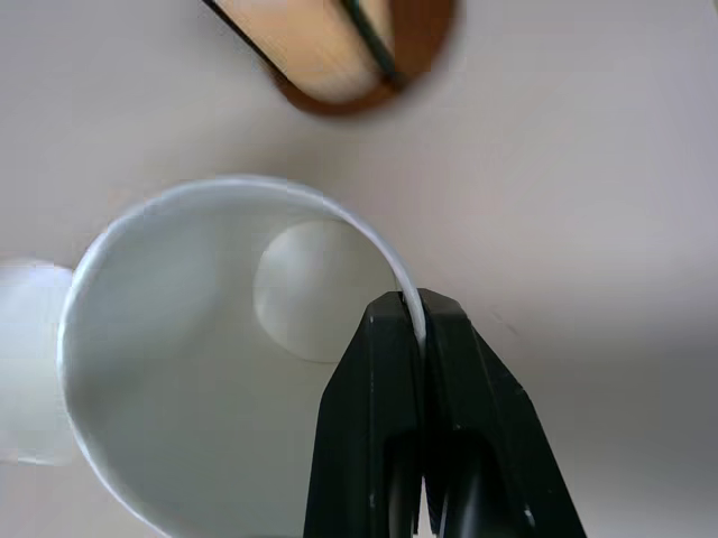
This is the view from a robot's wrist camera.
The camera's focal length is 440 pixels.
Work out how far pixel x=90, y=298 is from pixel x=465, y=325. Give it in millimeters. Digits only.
70
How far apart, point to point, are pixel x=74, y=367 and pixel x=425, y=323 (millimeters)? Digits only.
68
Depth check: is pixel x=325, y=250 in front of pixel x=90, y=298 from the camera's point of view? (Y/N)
N
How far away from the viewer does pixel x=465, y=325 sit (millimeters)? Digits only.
74
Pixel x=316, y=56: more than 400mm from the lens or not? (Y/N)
N
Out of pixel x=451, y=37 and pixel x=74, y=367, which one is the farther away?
pixel x=451, y=37
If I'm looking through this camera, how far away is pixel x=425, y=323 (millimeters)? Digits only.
77
